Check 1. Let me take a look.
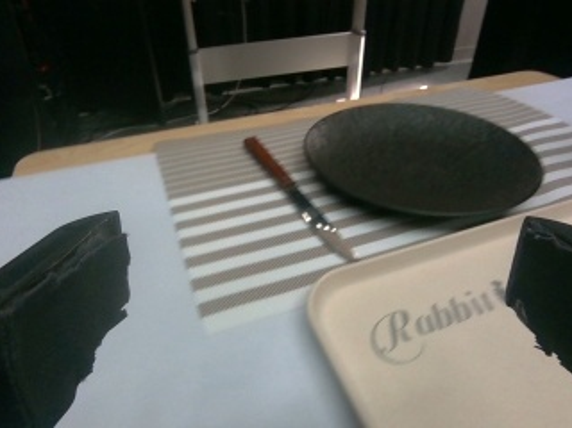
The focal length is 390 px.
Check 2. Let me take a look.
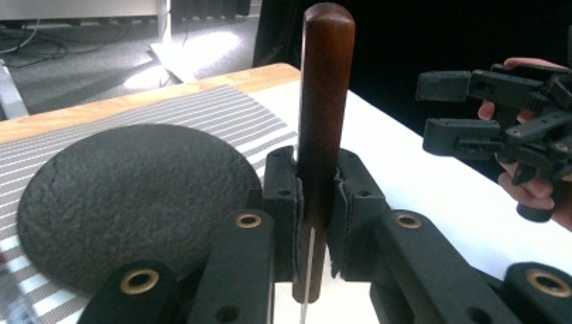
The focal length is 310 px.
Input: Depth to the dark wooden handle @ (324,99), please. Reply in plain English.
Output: It's about 79 millimeters away.
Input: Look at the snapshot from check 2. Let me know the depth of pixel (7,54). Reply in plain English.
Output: Estimated at 1462 millimeters.
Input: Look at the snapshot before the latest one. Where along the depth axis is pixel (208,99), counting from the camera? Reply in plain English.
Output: It's about 2161 millimeters away.
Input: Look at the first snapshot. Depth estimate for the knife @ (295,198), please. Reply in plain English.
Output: Somewhere near 329 millimeters.
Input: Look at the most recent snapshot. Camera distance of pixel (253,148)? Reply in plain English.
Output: About 405 millimeters from the camera.
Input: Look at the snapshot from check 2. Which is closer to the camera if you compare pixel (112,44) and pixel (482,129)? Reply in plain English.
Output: I'd say pixel (482,129).
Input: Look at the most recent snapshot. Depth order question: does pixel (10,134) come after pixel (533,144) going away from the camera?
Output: Yes
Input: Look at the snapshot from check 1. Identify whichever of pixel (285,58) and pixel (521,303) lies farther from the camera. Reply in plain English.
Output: Probably pixel (285,58).
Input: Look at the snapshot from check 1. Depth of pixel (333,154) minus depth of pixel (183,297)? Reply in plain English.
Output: by 119 millimeters
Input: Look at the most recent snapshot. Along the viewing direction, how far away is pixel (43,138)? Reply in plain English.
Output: 348 millimeters, roughly.
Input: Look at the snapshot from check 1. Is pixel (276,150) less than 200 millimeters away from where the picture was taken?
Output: No
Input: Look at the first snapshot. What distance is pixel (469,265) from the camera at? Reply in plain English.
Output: I'd estimate 266 millimeters.
